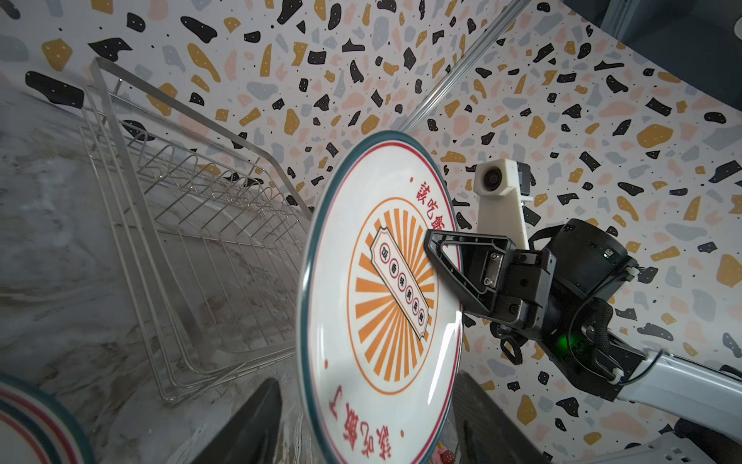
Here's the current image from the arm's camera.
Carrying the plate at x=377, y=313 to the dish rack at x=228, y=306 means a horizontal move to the left in the frame.
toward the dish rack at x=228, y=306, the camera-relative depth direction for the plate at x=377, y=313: farther
